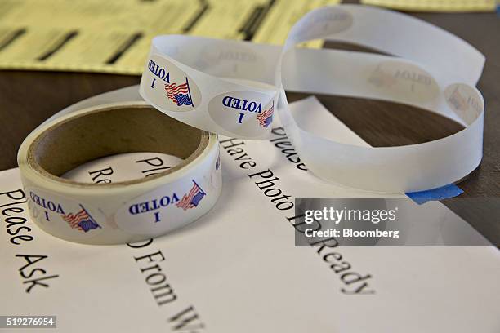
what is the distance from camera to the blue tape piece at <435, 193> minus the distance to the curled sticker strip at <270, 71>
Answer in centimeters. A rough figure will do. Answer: -11 cm
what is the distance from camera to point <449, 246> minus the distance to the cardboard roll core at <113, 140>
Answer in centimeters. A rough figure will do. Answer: -7 cm
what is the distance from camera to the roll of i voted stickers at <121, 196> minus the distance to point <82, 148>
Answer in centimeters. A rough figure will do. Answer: -7 cm
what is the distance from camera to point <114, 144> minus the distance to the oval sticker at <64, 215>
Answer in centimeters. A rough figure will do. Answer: 7 cm
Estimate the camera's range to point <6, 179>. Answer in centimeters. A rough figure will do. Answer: 44 cm
